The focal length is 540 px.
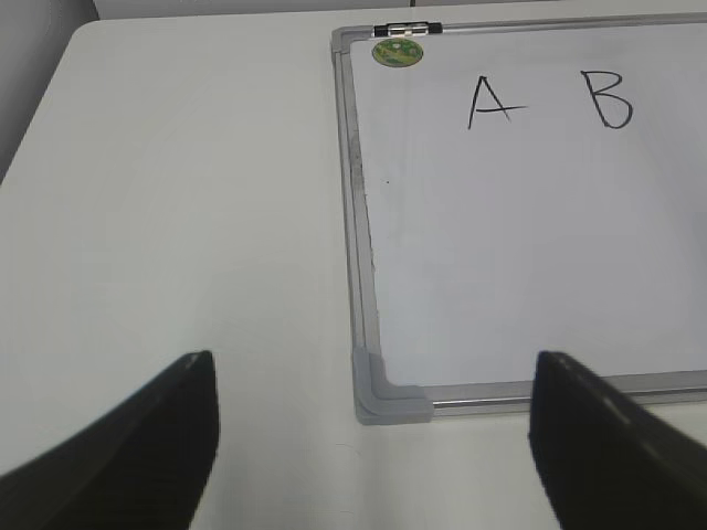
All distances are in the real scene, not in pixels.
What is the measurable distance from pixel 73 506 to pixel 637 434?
79mm

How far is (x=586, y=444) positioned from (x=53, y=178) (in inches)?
19.31

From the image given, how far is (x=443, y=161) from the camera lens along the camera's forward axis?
1.581ft

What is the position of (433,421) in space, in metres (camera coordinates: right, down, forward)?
(0.050, 0.109, 0.341)

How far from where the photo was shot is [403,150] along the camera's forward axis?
0.491 meters

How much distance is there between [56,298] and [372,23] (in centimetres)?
44.2

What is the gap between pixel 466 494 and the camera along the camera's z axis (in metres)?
0.315

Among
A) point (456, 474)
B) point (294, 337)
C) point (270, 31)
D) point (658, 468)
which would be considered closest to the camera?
point (658, 468)

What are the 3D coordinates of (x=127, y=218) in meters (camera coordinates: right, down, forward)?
(-0.184, -0.024, 0.444)

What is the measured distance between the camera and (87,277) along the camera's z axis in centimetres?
40.8

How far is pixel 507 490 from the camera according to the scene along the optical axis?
316mm

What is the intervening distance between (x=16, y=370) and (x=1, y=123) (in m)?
0.300

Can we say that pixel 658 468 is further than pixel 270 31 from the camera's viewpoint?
No

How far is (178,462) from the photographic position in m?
0.099

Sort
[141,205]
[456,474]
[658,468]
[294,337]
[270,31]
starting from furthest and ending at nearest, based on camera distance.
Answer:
[270,31] > [141,205] > [294,337] > [456,474] > [658,468]

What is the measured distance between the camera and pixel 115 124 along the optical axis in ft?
1.693

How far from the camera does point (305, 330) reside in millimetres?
380

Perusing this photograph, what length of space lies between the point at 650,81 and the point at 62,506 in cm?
62.2

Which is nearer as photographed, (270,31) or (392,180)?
(392,180)

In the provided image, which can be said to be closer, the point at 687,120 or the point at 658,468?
the point at 658,468

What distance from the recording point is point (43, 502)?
0.219 feet

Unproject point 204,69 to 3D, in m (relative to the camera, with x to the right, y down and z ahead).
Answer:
(-0.155, -0.186, 0.570)

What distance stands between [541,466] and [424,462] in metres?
0.229
